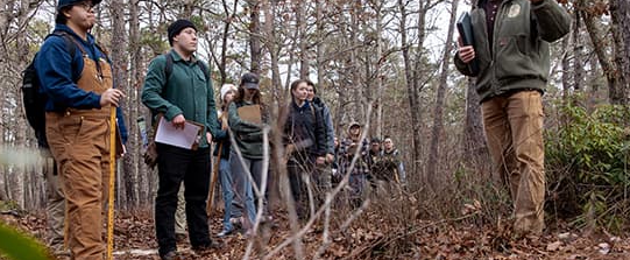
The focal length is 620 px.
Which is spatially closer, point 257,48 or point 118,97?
point 118,97

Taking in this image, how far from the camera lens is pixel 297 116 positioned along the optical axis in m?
6.98

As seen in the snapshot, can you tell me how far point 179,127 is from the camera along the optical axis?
183 inches

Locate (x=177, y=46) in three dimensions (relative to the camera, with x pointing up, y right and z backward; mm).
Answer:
(683, -1120, -4991)

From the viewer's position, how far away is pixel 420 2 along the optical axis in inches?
909

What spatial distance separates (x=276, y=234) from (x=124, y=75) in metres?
9.08

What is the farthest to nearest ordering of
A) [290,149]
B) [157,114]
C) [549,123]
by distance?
[549,123], [157,114], [290,149]

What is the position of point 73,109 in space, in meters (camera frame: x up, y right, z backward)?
(0.14, -1.55, -3.91)

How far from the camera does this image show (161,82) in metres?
4.82

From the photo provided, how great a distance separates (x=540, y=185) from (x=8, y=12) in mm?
7959

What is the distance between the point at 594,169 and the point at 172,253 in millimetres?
3310

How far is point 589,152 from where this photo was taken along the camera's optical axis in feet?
16.5

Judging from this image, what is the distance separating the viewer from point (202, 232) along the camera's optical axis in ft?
16.9

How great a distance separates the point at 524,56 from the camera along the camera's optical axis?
168 inches

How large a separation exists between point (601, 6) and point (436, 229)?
4601 millimetres

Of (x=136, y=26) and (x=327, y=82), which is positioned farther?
(x=327, y=82)

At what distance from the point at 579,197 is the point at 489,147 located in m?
0.82

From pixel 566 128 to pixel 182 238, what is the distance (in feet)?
12.3

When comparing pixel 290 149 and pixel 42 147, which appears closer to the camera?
pixel 290 149

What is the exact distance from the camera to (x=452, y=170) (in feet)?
15.9

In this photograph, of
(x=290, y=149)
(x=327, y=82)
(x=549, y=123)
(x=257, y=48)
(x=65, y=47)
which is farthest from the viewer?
(x=327, y=82)

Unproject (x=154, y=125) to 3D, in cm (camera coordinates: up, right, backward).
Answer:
(4, -130, -496)

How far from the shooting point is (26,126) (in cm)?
2287
